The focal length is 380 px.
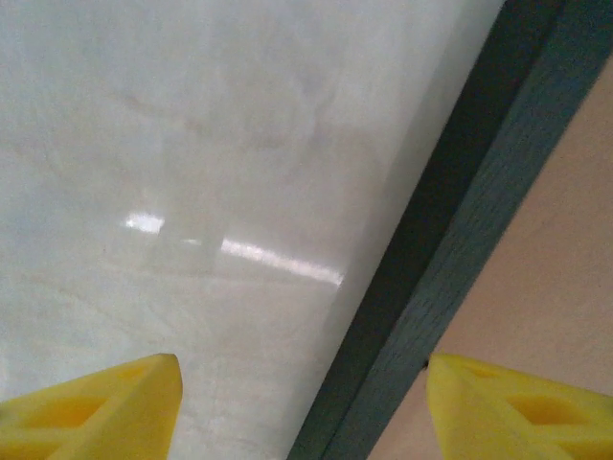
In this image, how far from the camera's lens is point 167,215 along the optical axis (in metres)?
0.12

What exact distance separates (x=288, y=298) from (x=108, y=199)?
0.228 ft

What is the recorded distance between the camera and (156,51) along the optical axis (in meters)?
0.10

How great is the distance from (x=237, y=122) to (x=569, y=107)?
8.8cm

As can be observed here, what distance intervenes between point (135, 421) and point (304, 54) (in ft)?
0.32

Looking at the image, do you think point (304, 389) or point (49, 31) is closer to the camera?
point (49, 31)

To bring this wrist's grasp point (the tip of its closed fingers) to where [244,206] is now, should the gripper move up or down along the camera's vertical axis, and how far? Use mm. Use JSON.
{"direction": "up", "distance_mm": 43}

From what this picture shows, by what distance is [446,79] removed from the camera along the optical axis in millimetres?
111

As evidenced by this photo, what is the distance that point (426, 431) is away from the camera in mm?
180

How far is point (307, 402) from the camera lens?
0.16m

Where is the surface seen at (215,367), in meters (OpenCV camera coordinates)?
(-0.034, 0.055, 0.151)

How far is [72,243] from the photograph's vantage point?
0.404 ft

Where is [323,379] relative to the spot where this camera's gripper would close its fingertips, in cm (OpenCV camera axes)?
(0.9, 2.8, 6.6)

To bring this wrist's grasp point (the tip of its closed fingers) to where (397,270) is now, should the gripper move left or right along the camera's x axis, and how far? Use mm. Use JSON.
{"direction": "right", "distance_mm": 31}

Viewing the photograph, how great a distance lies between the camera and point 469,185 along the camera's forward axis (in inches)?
3.98

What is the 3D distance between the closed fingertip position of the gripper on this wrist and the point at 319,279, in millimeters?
48

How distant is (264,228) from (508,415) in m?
0.09

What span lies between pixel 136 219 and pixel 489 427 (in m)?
0.11

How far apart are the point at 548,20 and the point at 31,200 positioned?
151 millimetres

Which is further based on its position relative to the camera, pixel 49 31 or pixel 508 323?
pixel 508 323

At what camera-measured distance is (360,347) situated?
0.446 ft

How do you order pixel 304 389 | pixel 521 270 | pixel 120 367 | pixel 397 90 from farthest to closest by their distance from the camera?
pixel 304 389
pixel 521 270
pixel 397 90
pixel 120 367

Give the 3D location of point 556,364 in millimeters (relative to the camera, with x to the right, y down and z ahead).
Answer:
(112, 59, 163)

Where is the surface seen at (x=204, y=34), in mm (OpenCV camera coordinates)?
(-26, -53, 100)

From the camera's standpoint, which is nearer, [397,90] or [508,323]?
[397,90]

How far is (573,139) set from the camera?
121 millimetres

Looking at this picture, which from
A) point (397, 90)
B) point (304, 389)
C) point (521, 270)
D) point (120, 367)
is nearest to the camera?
point (120, 367)
